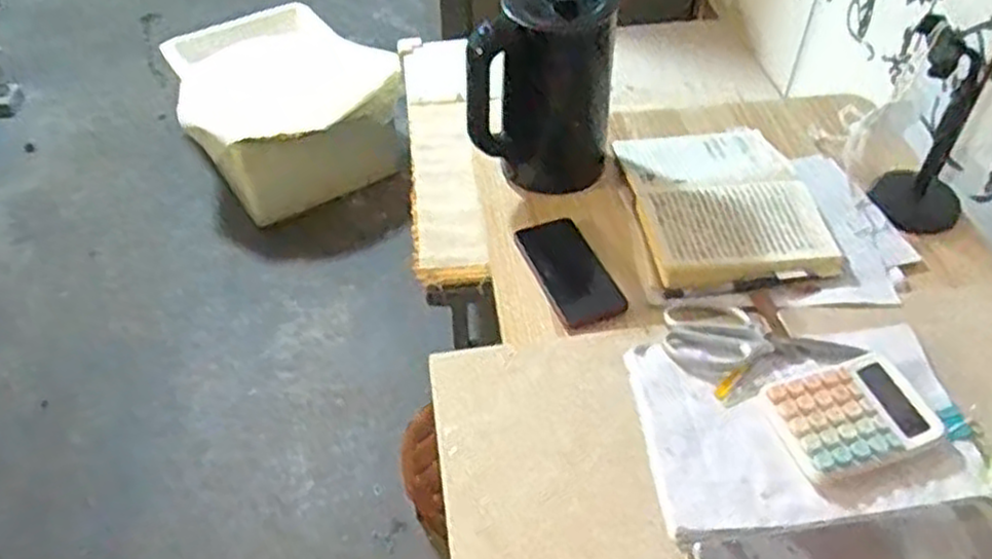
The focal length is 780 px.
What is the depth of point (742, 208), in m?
0.951
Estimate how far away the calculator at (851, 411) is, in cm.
72.9
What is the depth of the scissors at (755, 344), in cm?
80.8
